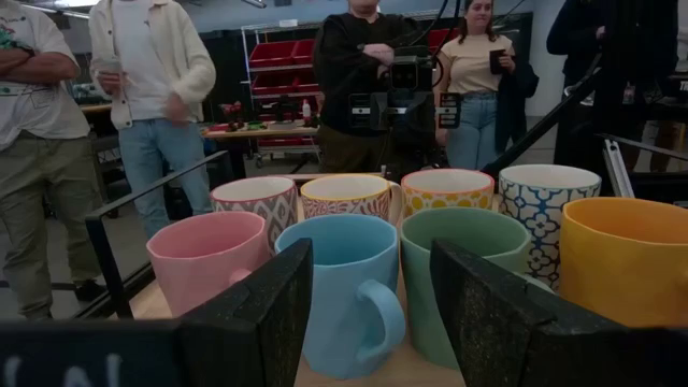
Q1. How far is the blue mug at pixel (346,284) from where the picture was taken? Reply in plain English.
A1. Roughly 21.9 centimetres.

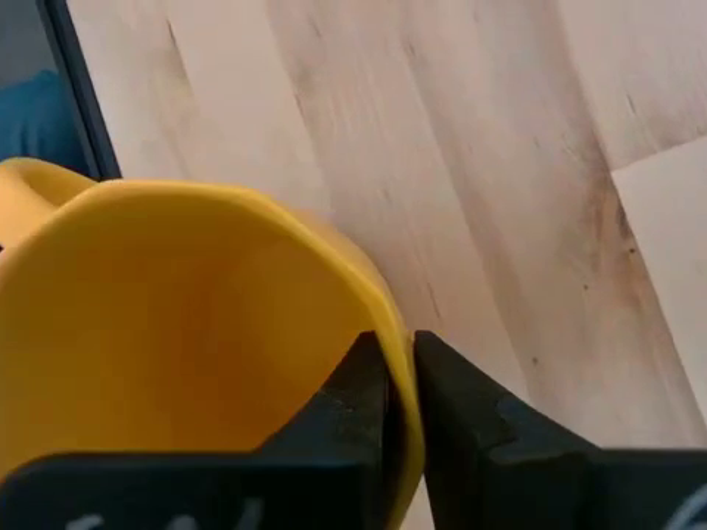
Q2. How far is the spot at pixel (476,445) from where the picture was taken? Reply in plain English.
A2. Roughly 6.2 centimetres.

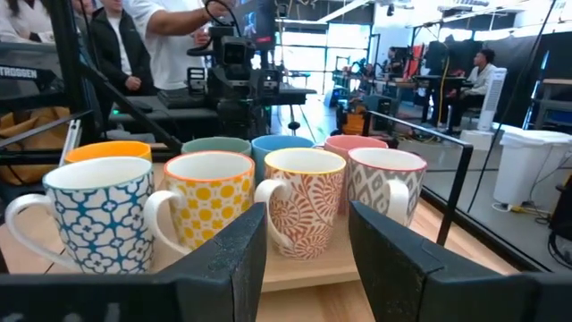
Q3. How far is the spot at pixel (15,55) from where the picture was taken? Reply in plain English.
A3. Roughly 158.8 centimetres.

